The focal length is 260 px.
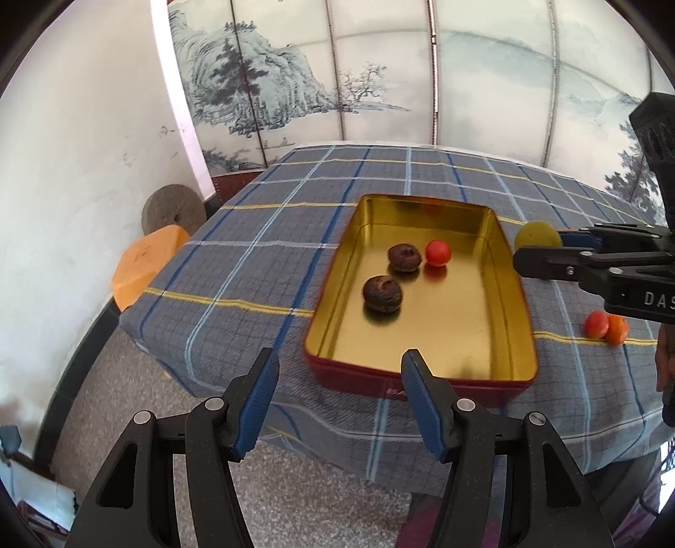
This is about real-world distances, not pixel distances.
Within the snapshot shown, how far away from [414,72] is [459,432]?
1.115 meters

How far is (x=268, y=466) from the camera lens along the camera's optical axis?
64.7 centimetres

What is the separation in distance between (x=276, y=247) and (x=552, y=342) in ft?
1.164

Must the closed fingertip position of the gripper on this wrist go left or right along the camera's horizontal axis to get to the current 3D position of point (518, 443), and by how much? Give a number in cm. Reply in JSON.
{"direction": "right", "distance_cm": 5.8}

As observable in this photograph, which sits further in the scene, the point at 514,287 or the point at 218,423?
the point at 514,287

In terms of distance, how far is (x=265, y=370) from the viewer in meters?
0.097

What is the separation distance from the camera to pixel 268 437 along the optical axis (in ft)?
1.219

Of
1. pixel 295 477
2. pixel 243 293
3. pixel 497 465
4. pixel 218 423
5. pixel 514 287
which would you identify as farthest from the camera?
pixel 295 477

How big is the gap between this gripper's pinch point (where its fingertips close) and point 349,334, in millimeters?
108

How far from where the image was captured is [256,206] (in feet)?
1.438

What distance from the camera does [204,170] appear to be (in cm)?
149.8

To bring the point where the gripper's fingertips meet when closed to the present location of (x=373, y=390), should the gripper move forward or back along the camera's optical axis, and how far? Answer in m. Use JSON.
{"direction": "forward", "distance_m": 0.051}

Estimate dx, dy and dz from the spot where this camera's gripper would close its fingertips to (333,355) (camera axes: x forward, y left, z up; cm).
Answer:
(9.2, 0.4, -2.7)

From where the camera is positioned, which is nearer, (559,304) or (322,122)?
(559,304)

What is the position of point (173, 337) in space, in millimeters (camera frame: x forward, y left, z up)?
(252, 191, -59)

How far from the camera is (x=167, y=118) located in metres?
1.123

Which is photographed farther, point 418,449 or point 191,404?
point 191,404

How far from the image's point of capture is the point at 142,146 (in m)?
1.041

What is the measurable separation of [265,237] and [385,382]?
0.914 feet

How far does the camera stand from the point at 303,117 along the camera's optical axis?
1126 millimetres

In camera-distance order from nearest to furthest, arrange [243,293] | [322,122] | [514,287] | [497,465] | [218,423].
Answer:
[218,423], [497,465], [514,287], [243,293], [322,122]

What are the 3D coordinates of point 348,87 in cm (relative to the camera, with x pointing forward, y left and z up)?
(93.8, -4.7, 91.2)

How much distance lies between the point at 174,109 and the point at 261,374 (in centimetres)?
187.8

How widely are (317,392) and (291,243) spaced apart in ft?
0.688

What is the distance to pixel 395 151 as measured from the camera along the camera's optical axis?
582mm

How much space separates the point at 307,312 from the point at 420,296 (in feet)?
0.386

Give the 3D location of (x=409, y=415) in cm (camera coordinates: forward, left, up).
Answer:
(17.8, -5.5, -10.1)
